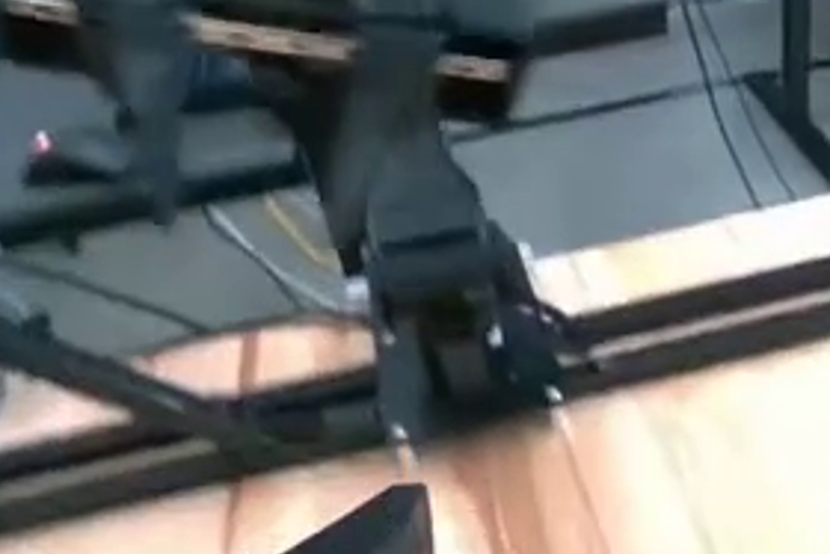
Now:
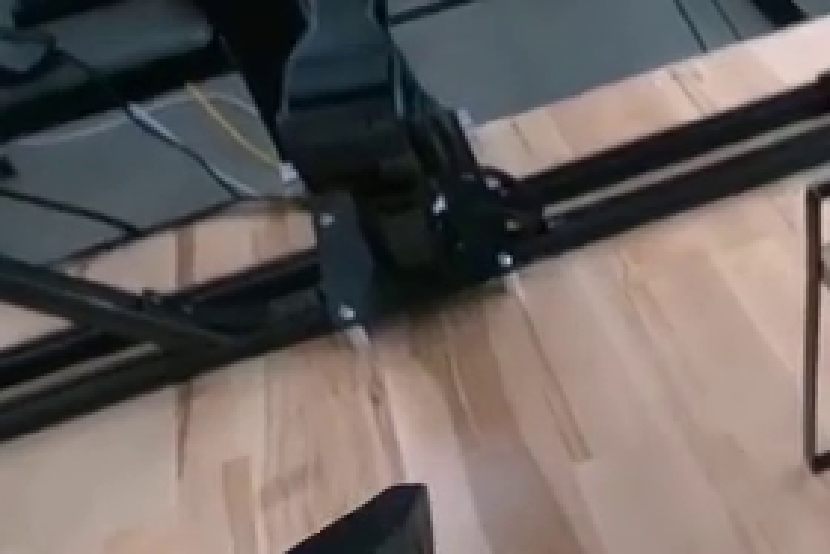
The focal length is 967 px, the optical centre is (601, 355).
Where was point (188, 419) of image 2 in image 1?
[235, 520]
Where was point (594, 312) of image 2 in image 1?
[635, 455]
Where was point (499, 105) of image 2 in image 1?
[557, 239]
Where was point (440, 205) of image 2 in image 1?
[496, 336]
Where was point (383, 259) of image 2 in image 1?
[439, 382]
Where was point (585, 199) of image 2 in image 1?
[635, 343]
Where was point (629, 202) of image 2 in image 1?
[678, 349]
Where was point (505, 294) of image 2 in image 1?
[551, 429]
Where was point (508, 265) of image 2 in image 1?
[556, 400]
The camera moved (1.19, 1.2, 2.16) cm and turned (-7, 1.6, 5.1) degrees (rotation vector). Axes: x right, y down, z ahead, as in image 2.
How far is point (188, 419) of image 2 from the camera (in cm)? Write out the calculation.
Match in image 1: (235, 520)
Lens distortion: small
Corrected for the turn = (235, 520) rotated by (7, -1.6, -5.1) degrees = (221, 434)
Disparity in x = 221 - 188 = 33 px
Pixels from centre = 221 - 601 = -380 px
Depth = (focal length * move right - pixels from centre * move ahead) / disparity = (967 * 1.19 - (-380) * 2.16) / 33 = (1150.73 - (-820.8)) / 33 = 1971.53 / 33 = 59.7 cm
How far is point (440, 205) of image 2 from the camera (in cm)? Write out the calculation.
Match in image 1: (496, 336)
Lens distortion: small
Corrected for the turn = (496, 336) rotated by (7, -1.6, -5.1) degrees = (461, 228)
Disparity in y = 228 - 205 = 23 px
Pixels from centre = 228 - 355 = -127 px
Depth = (focal length * move down - pixels from centre * move ahead) / disparity = (967 * 1.2 - (-127) * 2.16) / 23 = (1160.4 - (-274.32)) / 23 = 1434.72 / 23 = 62.4 cm
